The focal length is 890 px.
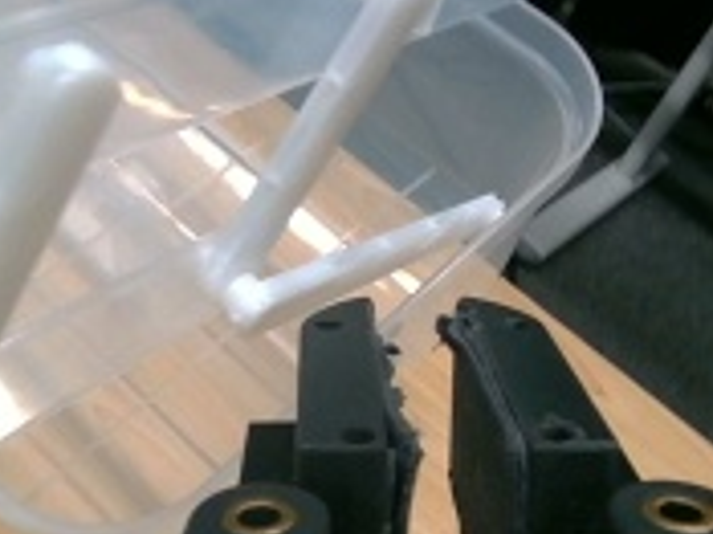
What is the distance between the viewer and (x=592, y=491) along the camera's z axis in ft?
0.25

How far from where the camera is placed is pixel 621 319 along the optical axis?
4.697 feet

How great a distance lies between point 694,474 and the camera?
0.35 meters

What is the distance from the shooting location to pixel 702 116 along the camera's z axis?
1.91 meters

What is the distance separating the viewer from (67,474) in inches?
10.37

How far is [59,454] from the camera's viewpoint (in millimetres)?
267
